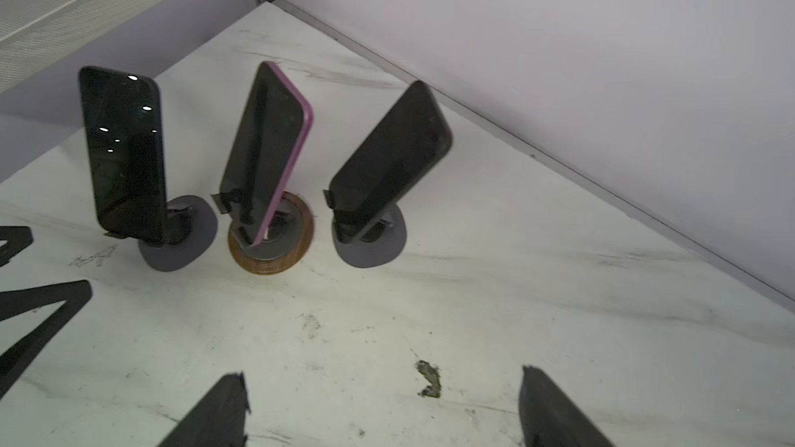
Input: Next: overall length of the black phone located at <118, 97>. Give it in cm. Digits only.
Output: 14.5
Input: Which sits in front relative to the camera, the stand located at <191, 227> or the black phone located at <118, 97>?
Output: black phone
Input: what is distance between the stand located at <191, 227> and the black phone located at <118, 97>
Give it in cm. Digits only.
Output: 16.2
